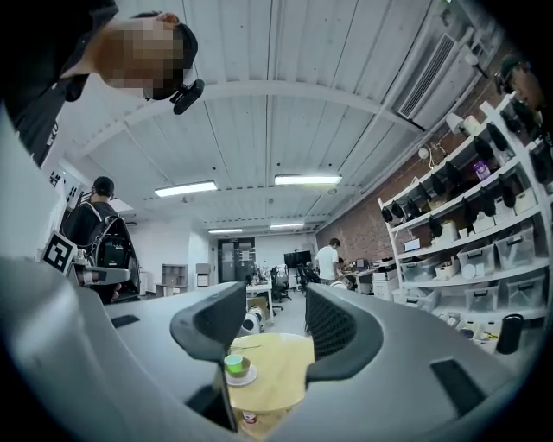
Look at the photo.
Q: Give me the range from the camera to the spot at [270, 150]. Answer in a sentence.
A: Measured from the camera, the spot at [270, 150] is 2.01 meters away.
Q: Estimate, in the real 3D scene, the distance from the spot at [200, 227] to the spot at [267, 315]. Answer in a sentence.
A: The straight-line distance between the spot at [200, 227] and the spot at [267, 315] is 3.86 meters.
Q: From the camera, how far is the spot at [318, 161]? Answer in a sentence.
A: In this image, the depth of the spot at [318, 161] is roughly 2.31 meters.
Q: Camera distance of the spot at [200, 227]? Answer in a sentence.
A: In this image, the depth of the spot at [200, 227] is roughly 4.62 meters.
